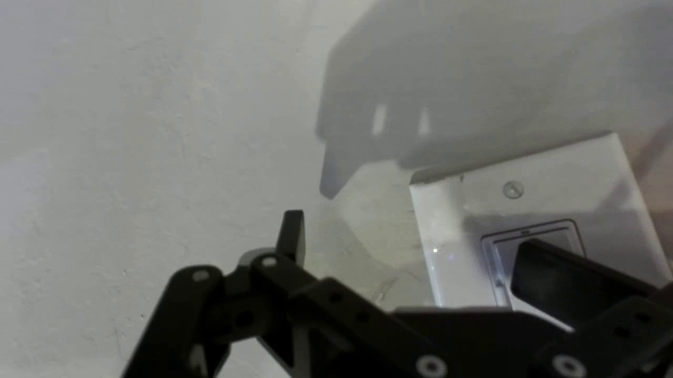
Question: What's the length of the vector from the spot at pixel (81, 165) to the spot at pixel (316, 29), in cm? Reply in plain English.
Answer: Approximately 17.7 cm.

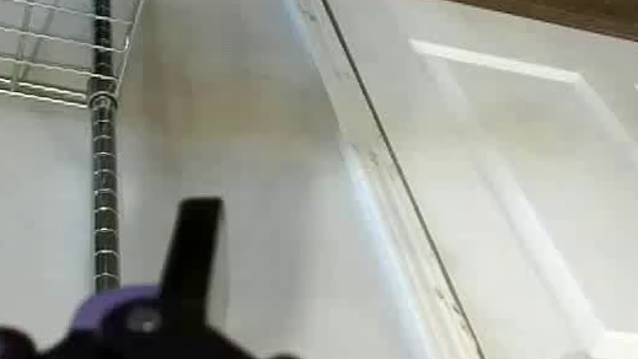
Question: What's the length of the vector from the spot at pixel (380, 262) to the spot at pixel (464, 154), in cm? Reply in plain English.
Answer: Approximately 30.3 cm.

